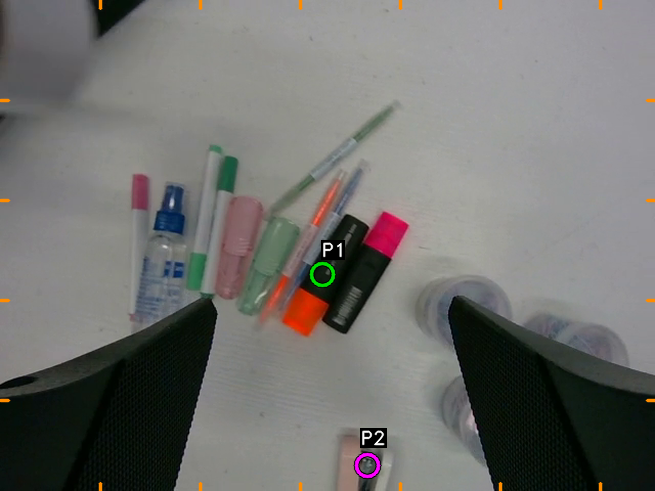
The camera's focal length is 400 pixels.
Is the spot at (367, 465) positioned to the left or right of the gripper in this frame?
right
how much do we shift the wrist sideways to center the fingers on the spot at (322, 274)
9 millimeters left
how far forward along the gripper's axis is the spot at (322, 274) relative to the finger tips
113 millimeters
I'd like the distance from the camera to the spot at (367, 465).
313 millimeters
